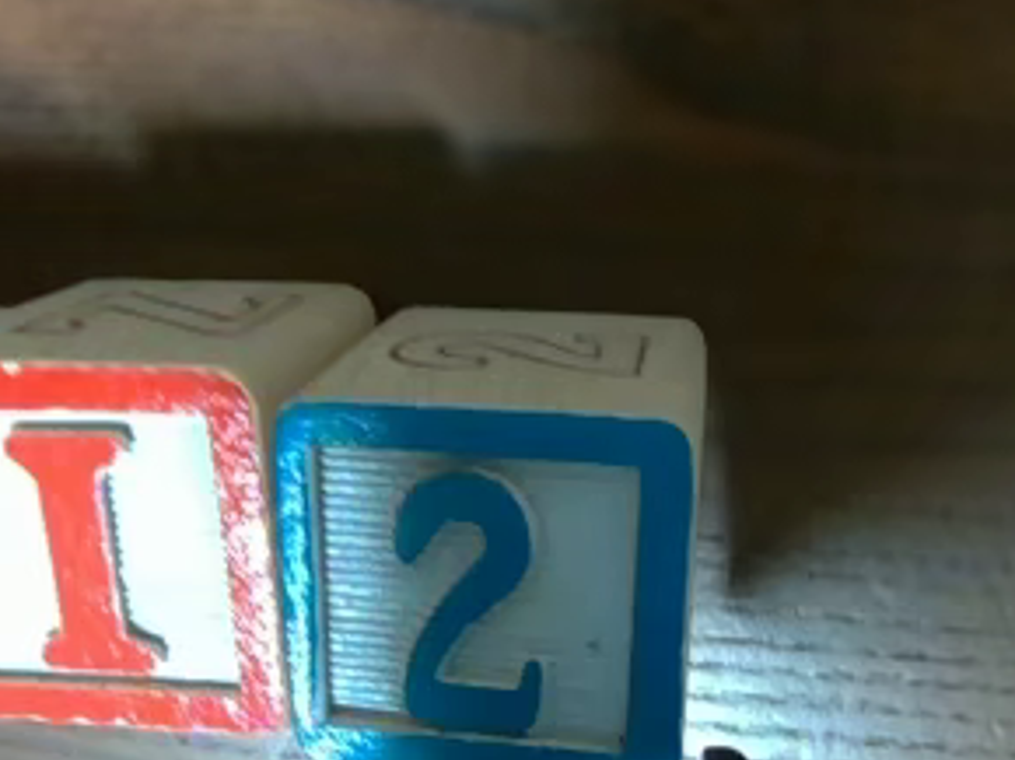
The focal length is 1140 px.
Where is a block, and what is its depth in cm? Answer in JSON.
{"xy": [488, 450], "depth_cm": 7.7}
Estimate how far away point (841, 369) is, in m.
0.102
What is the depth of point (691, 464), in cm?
7.5
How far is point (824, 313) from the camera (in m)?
0.101
